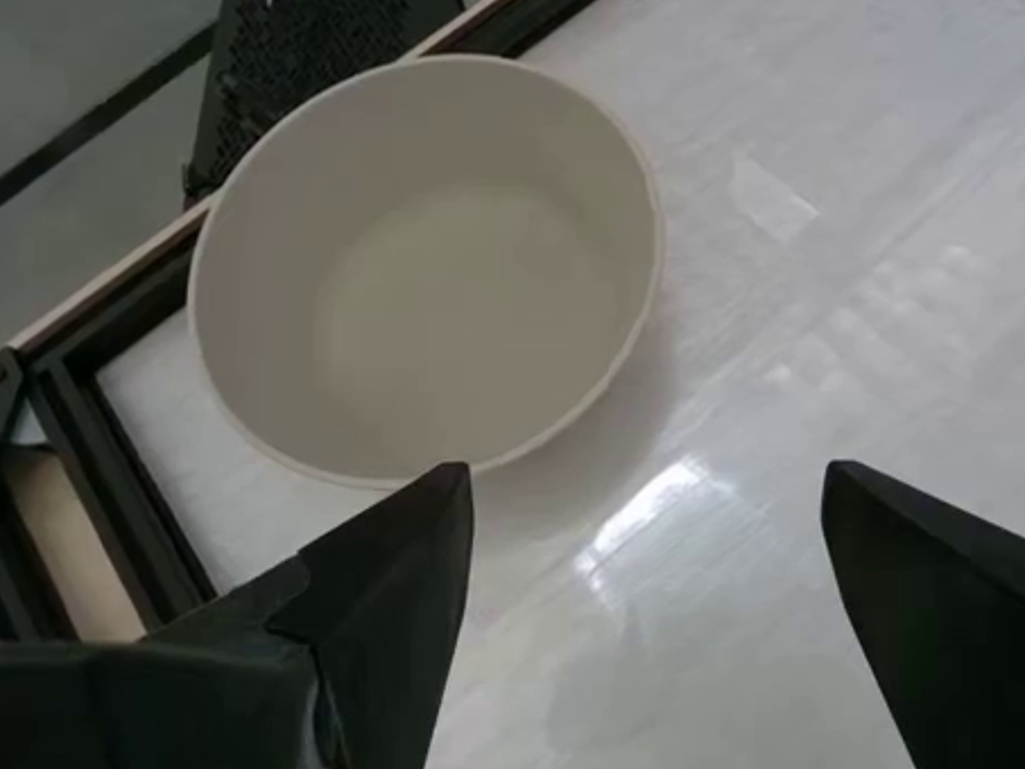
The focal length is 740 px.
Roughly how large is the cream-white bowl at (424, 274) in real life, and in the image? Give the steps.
Actual size ≈ 17.1 cm
Edges: (188, 327), (658, 210)
Size in pixels = √((658 − 188)² + (327 − 210)²) = 484 px
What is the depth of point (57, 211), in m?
1.648
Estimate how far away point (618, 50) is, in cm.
37.5
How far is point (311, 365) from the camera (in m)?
0.309
